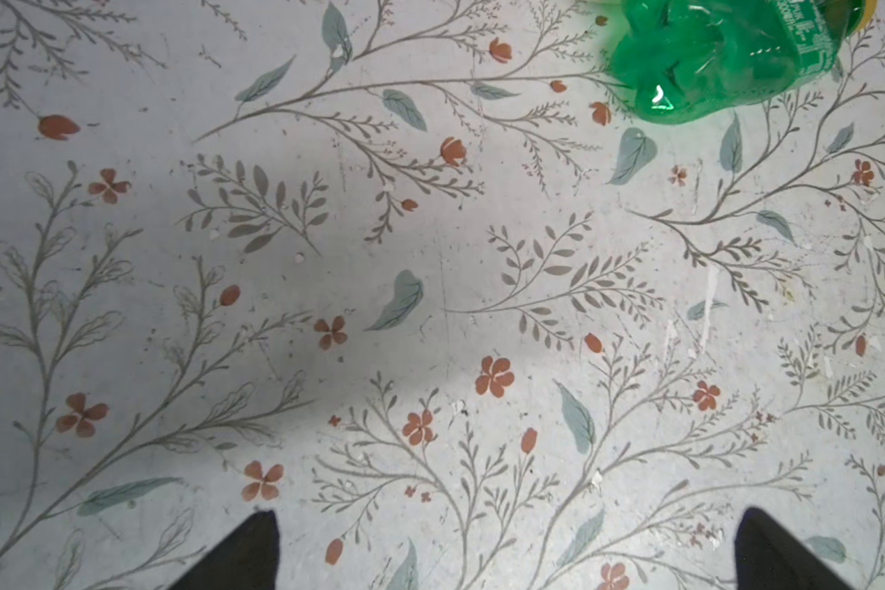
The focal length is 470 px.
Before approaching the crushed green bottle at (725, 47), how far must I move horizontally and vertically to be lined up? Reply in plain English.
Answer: Slide 97 mm to the right and 77 mm up.
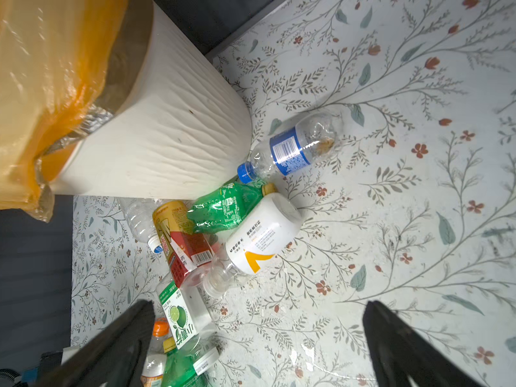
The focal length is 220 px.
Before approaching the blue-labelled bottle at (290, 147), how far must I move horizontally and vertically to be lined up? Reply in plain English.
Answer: Slide 45 mm to the right and 2 mm up.
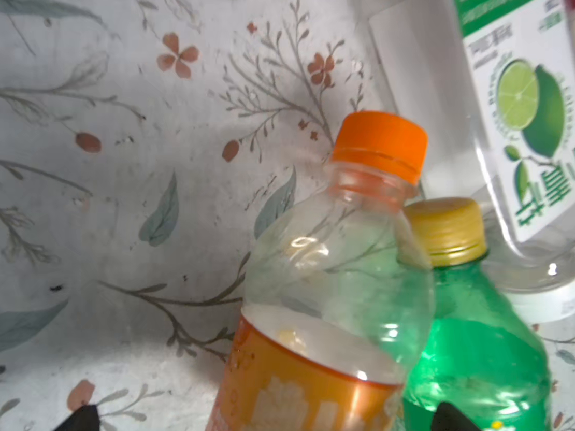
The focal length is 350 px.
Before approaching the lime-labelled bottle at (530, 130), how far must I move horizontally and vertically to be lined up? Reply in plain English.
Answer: Slide 103 mm to the right and 59 mm up.
